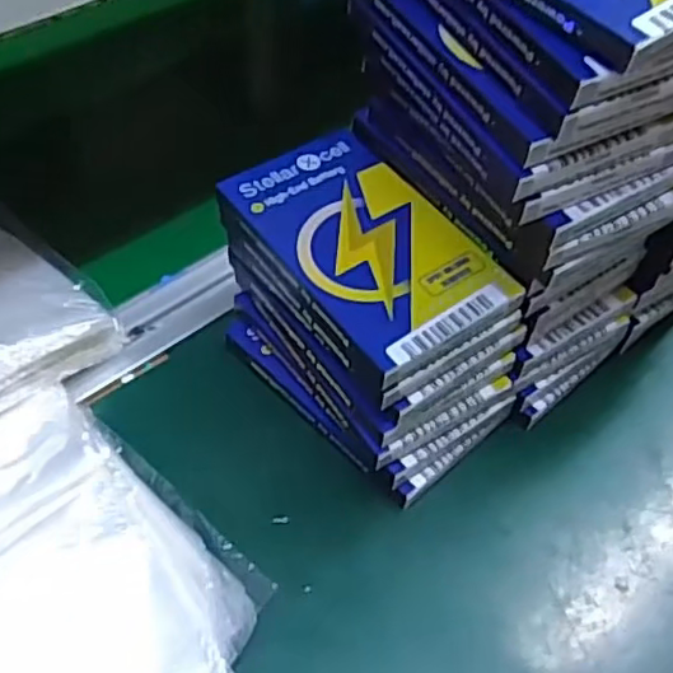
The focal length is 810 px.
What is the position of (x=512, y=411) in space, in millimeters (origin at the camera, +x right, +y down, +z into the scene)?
(87, 37, 403)

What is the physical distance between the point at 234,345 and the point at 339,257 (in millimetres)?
97

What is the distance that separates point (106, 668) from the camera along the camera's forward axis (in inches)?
12.47

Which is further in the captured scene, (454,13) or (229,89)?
(229,89)

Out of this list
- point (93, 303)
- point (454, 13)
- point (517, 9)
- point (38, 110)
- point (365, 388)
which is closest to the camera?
point (517, 9)

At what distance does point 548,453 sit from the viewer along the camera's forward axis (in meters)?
0.427

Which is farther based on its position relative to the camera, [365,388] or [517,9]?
[365,388]

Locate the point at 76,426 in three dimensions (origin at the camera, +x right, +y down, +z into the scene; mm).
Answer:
(-123, 43, 383)

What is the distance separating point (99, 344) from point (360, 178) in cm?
15.6

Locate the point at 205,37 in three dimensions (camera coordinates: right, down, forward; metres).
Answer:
(-0.141, -0.321, 0.865)

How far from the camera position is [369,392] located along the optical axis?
0.345 m

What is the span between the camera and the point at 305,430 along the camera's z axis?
406 mm

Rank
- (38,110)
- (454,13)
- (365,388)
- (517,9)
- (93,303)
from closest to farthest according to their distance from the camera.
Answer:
(517,9)
(454,13)
(365,388)
(93,303)
(38,110)

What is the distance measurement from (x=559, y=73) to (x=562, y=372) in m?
0.174

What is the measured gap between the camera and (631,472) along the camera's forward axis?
42.0cm

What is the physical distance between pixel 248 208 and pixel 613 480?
0.756ft

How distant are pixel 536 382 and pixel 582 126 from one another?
15.1 centimetres

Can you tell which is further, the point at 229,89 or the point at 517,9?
the point at 229,89

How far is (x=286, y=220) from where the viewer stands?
37.3 centimetres

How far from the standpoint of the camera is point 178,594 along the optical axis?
1.088 feet

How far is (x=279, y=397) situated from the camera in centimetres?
41.5

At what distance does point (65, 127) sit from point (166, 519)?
61.8cm

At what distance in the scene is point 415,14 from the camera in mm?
332
